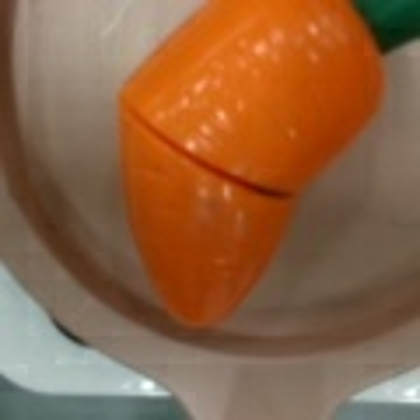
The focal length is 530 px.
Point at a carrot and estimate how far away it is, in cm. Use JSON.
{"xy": [225, 127], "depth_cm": 7.9}
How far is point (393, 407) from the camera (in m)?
0.14
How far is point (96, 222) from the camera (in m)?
0.12
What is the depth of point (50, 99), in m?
0.11
